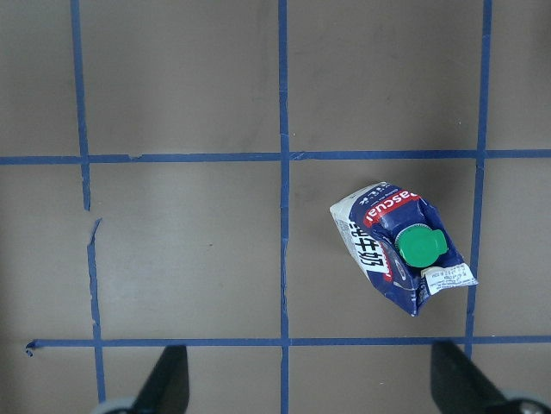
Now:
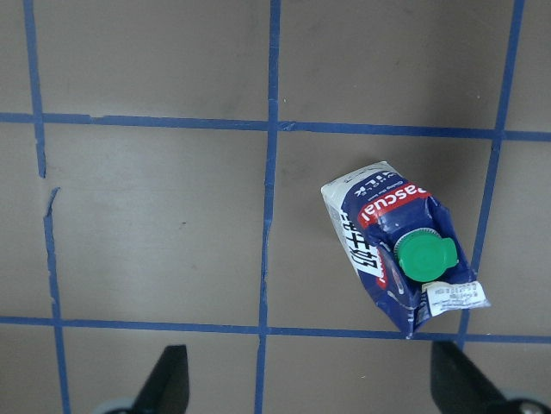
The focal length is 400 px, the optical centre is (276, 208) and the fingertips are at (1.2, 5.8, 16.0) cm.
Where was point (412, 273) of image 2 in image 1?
[411, 260]
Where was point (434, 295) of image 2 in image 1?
[431, 278]
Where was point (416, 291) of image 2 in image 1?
[416, 276]
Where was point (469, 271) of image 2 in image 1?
[457, 255]
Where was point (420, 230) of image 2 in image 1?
[415, 226]
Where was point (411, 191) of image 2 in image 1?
[405, 196]
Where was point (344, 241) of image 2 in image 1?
[353, 248]
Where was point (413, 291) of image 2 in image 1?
[414, 275]
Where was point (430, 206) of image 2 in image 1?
[421, 206]
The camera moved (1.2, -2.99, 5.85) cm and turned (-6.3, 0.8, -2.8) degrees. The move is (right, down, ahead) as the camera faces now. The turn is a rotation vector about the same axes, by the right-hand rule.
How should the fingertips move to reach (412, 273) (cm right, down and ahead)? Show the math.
Match in image 1: (411, 260)
Lens distortion: small
Corrected for the turn = (411, 260) rotated by (6.3, -0.8, 2.8) degrees = (402, 222)
Parallax in y = 222 - 273 = -51 px
Pixels from centre = 222 - 208 = 14 px
Depth = (focal length * move down - pixels from centre * move ahead) / parallax = (400 * (-2.99) - 14 * 5.85) / (-51) = (-1196 - 81.9) / (-51) = -1277.9 / (-51) = 25.1 cm
Right of the camera = (x - centre x) * depth / focal length = (412 - 276) * 25.1 / 400 = 8.5 cm
Down from the camera = (y - centre y) * depth / focal length = (273 - 208) * 25.1 / 400 = 4.1 cm
Offset = (right, down, depth) - fingertips = (8.5, 4.1, 25.1) - (1.2, 5.8, 16.0) = (7.3, -1.7, 9.1) cm
Would the fingertips close on that exact spot? no
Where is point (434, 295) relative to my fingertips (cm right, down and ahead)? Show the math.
Match in image 1: (431, 278)
Lens distortion: small
Corrected for the turn = (431, 278) rotated by (6.3, -0.8, 2.8) degrees = (420, 240)
Parallax in y = 240 - 295 = -55 px
Pixels from centre = 240 - 208 = 32 px
Depth = (focal length * move down - pixels from centre * move ahead) / parallax = (400 * (-2.99) - 32 * 5.85) / (-55) = (-1196 - 187.2) / (-55) = -1383.2 / (-55) = 25.1 cm
Right of the camera = (x - centre x) * depth / focal length = (434 - 276) * 25.1 / 400 = 9.9 cm
Down from the camera = (y - centre y) * depth / focal length = (295 - 208) * 25.1 / 400 = 5.5 cm
Offset = (right, down, depth) - fingertips = (9.9, 5.5, 25.1) - (1.2, 5.8, 16.0) = (8.7, -0.3, 9.1) cm
Would the fingertips close on that exact spot? no
